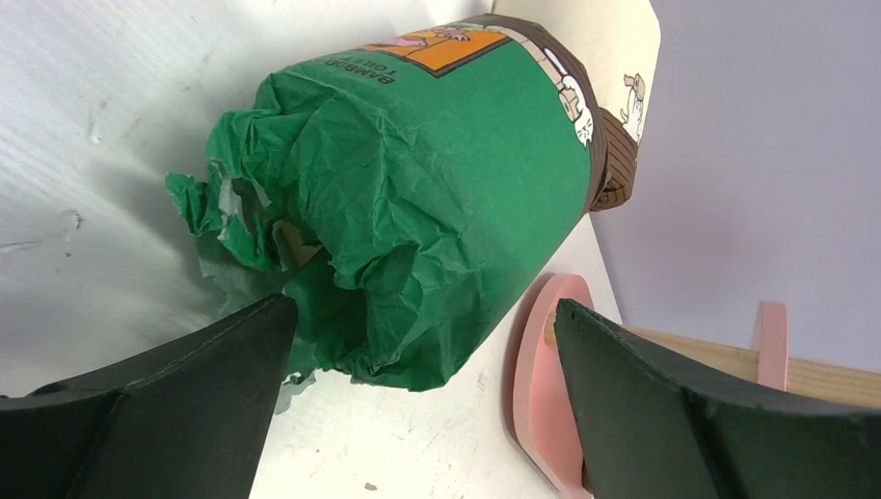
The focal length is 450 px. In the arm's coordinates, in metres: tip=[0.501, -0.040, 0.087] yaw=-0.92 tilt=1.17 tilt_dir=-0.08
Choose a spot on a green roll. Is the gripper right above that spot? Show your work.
Green roll: pixel (411, 156)
Spot straight below the gripper: (422, 306)
Offset right in the image ≈ -0.019 m
Offset up in the image ≈ 0.047 m
Image right, in the arm's axes = (cos(yaw), sin(yaw)) = (cos(-0.92), sin(-0.92)) = (0.606, -0.796)
Image up, in the arm's axes = (-sin(yaw), cos(yaw)) = (0.796, 0.606)
Move = offset right · image right + offset up · image up = -0.019 · (0.606, -0.796) + 0.047 · (0.796, 0.606) = (0.026, 0.044) m
New position = tip + move = (0.501, -0.040) + (0.026, 0.044) = (0.527, 0.004) m
Distance to move = √(0.026² + 0.044²) = 0.051 m
Lined up (within 0.02 m)? 0.051 ≥ 0.02, so no
